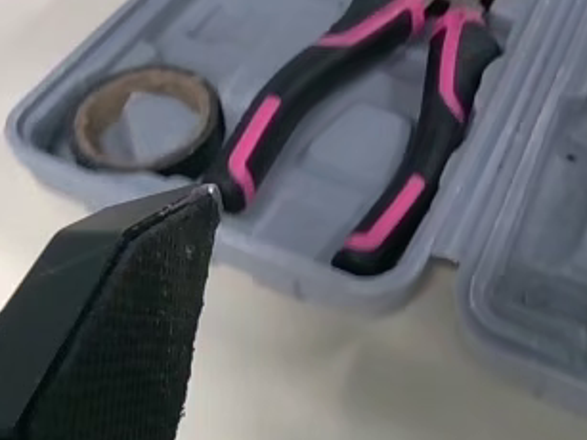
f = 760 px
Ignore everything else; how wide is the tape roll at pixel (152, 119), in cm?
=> approximately 4.2 centimetres
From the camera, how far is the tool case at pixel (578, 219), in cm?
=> approximately 21.1 centimetres
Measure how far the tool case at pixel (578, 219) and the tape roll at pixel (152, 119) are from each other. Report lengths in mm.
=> approximately 126 millimetres
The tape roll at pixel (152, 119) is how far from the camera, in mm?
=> approximately 220 millimetres
